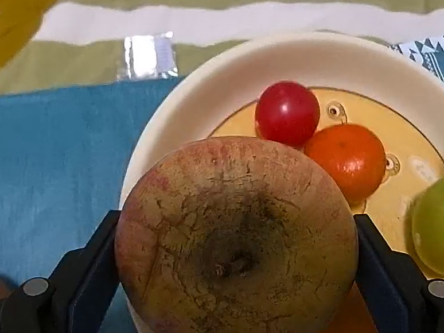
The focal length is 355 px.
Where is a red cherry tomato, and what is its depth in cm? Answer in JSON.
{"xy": [287, 112], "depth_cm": 16.1}
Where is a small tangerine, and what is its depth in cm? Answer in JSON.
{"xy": [348, 157], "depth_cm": 14.8}
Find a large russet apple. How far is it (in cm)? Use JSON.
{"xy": [237, 253], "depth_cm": 8.0}
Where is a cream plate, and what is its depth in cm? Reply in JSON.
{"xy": [300, 55], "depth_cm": 18.1}
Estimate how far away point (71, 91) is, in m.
0.192
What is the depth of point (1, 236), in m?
0.143
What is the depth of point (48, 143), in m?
0.171
